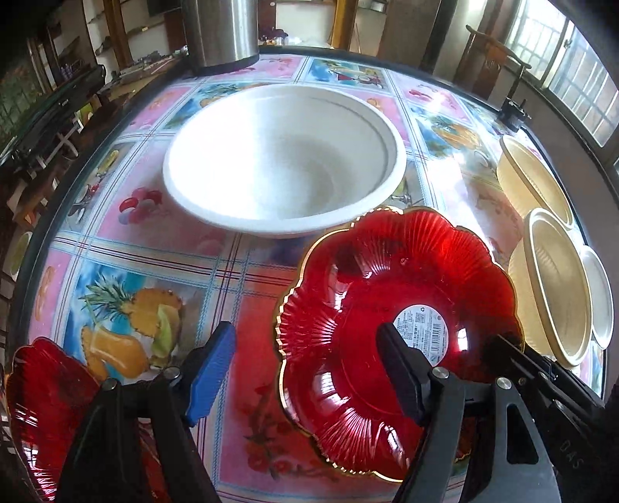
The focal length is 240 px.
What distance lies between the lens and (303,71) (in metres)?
0.283

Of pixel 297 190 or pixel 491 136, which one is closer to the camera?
pixel 297 190

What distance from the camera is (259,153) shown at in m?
0.182

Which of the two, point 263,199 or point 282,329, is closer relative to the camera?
point 282,329

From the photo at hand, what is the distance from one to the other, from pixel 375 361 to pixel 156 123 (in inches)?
12.87

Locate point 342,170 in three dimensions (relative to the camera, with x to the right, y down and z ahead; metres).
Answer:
(0.027, -0.070, 0.171)

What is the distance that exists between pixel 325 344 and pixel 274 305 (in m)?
0.037

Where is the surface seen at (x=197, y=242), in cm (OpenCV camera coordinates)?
(-7.5, -1.3, 15.0)

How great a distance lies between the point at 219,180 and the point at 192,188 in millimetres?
40

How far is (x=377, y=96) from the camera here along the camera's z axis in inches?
10.05

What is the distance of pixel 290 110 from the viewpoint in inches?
6.57

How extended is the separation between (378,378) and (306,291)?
0.067 m

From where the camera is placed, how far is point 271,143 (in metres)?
0.184

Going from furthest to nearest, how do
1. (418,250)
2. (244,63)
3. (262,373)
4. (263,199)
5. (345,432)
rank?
(244,63) → (263,199) → (418,250) → (262,373) → (345,432)

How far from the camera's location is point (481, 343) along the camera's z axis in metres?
0.123

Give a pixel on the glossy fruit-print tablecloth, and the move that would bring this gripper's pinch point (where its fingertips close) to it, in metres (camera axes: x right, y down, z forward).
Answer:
(155, 240), offset (-0.110, -0.051, 0.018)

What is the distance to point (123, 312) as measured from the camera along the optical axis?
0.125 meters

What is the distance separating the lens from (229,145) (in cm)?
16.1
